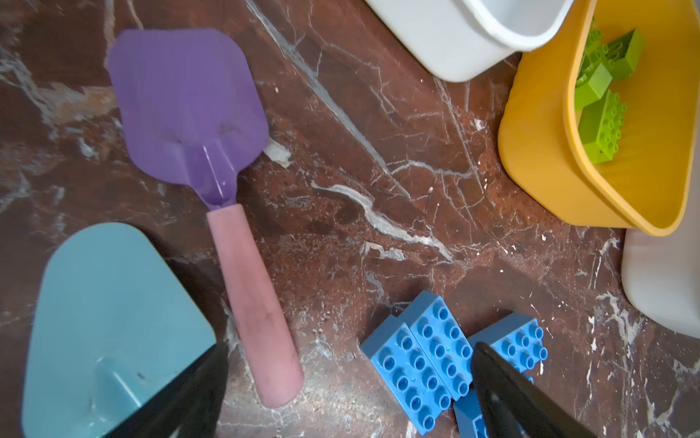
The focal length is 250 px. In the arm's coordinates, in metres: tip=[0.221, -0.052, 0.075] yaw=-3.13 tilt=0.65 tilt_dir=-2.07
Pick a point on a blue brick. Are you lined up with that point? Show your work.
Blue brick: pixel (390, 347)
Going straight down, the gripper lands at: (307, 311)
Offset right in the picture ≈ 0.050 m
Offset up in the picture ≈ -0.021 m
Picture right, in the arm's axes = (cos(yaw), sin(yaw)) = (cos(-3.13), sin(-3.13)) = (-1.000, -0.012)
Picture up, in the arm's axes = (-sin(yaw), cos(yaw)) = (0.012, -1.000)
Move = offset right · picture right + offset up · picture up = 0.050 · (-1.000, -0.012) + (-0.021) · (0.012, -1.000) = (-0.050, 0.020) m
New position = tip + move = (0.221, -0.052) + (-0.050, 0.020) = (0.171, -0.032) m
Length of the move = √((-0.050)² + 0.020²) = 0.054 m
Lined up (within 0.02 m)? 0.054 ≥ 0.02, so no
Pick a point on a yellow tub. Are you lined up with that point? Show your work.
Yellow tub: pixel (630, 192)
Going straight down, the gripper lands at: (307, 311)
Offset right in the picture ≈ 0.301 m
Offset up in the picture ≈ 0.087 m
Picture right, in the arm's axes = (cos(yaw), sin(yaw)) = (cos(-3.13), sin(-3.13)) = (-1.000, -0.012)
Picture up, in the arm's axes = (-sin(yaw), cos(yaw)) = (0.012, -1.000)
Move = offset right · picture right + offset up · picture up = 0.301 · (-1.000, -0.012) + 0.087 · (0.012, -1.000) = (-0.300, -0.091) m
New position = tip + move = (0.221, -0.052) + (-0.300, -0.091) = (-0.079, -0.143) m
Length of the move = √((-0.300)² + (-0.091)²) = 0.313 m
Lined up (within 0.02 m)? 0.313 ≥ 0.02, so no
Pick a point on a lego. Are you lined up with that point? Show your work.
Lego: pixel (514, 336)
Going straight down, the gripper lands at: (307, 311)
Offset right in the picture ≈ 0.161 m
Offset up in the picture ≈ -0.027 m
Picture right, in the arm's axes = (cos(yaw), sin(yaw)) = (cos(-3.13), sin(-3.13)) = (-1.000, -0.012)
Picture up, in the arm's axes = (-sin(yaw), cos(yaw)) = (0.012, -1.000)
Move = offset right · picture right + offset up · picture up = 0.161 · (-1.000, -0.012) + (-0.027) · (0.012, -1.000) = (-0.161, 0.025) m
New position = tip + move = (0.221, -0.052) + (-0.161, 0.025) = (0.060, -0.027) m
Length of the move = √((-0.161)² + 0.025²) = 0.163 m
Lined up (within 0.02 m)? 0.163 ≥ 0.02, so no
